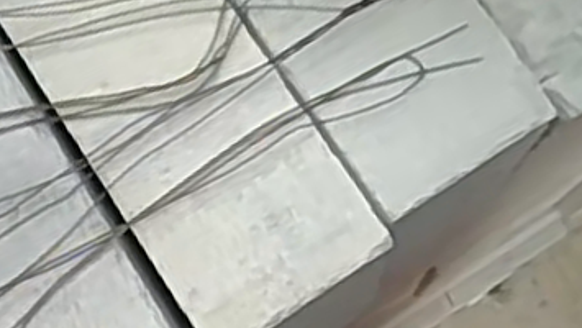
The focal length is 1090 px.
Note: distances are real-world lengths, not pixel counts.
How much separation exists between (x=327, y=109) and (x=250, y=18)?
4.4 cm

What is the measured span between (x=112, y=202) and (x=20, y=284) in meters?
0.043

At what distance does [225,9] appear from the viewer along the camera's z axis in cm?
39.5

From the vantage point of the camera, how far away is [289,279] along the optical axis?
14.68 inches

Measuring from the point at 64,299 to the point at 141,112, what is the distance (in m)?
0.072

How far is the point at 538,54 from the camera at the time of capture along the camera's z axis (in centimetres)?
39.4

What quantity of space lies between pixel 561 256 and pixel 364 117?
101.8cm

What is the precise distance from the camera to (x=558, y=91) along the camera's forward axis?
15.50 inches

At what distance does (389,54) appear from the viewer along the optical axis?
1.283ft

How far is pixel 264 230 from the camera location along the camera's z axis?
0.377 m

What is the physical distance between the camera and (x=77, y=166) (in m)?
0.384

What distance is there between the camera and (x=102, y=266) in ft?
1.228

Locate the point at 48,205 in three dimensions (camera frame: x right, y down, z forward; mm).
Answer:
(-86, 15, 380)

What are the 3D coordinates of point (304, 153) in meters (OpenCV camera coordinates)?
(0.005, -0.004, 0.384)

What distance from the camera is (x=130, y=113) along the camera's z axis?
1.274 ft

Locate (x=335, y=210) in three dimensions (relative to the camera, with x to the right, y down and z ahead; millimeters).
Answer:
(15, 16, 378)

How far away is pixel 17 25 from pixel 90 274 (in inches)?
3.88

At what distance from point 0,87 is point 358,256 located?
0.143 m
